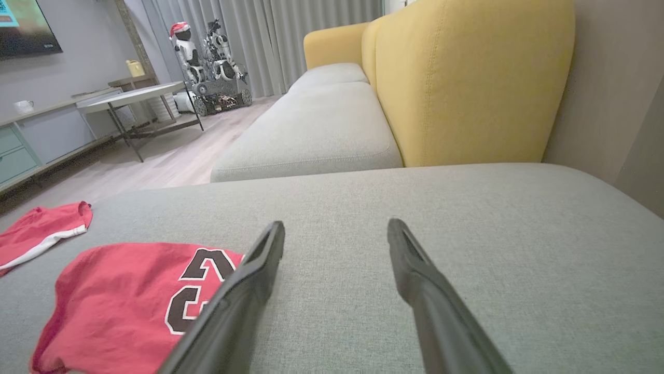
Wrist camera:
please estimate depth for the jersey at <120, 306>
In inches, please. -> 9.6 inches.
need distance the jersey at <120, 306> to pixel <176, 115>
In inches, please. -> It comes to 146.4 inches.
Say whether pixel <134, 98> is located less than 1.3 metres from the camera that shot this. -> No.
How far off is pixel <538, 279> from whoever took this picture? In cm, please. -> Estimated at 25.3 centimetres.
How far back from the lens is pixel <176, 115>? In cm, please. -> 324.1 centimetres from the camera.
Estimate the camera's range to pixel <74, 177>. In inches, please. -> 75.4 inches from the camera.
